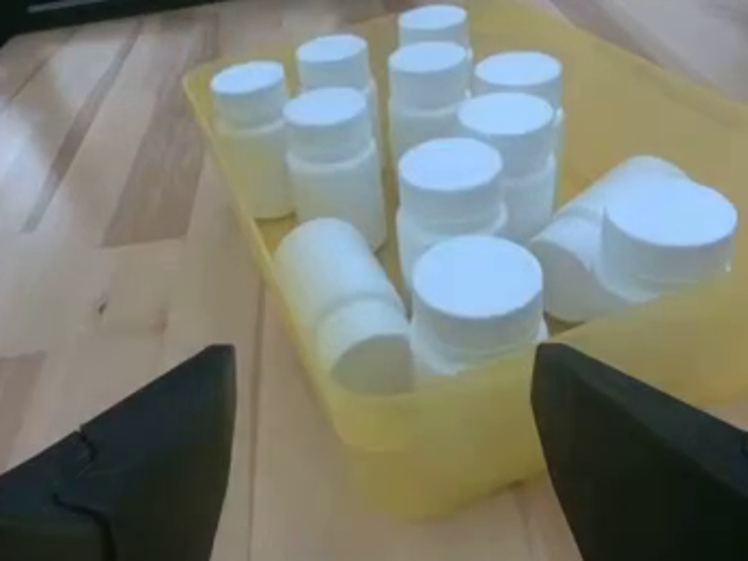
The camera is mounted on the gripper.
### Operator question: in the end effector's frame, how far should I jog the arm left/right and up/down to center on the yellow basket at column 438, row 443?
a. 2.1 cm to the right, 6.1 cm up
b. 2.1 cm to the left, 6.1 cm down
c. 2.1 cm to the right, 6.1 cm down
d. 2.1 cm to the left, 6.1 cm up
c

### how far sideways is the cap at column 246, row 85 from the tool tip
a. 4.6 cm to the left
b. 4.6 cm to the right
a

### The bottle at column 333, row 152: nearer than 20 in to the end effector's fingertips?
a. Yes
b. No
a

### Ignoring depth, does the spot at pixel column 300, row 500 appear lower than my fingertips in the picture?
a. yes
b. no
a

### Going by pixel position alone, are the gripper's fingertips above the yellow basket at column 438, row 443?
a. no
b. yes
b

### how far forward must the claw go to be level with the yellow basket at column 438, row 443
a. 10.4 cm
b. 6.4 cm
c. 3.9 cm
b

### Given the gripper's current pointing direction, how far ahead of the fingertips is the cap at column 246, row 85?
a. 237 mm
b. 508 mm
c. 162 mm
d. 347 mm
a

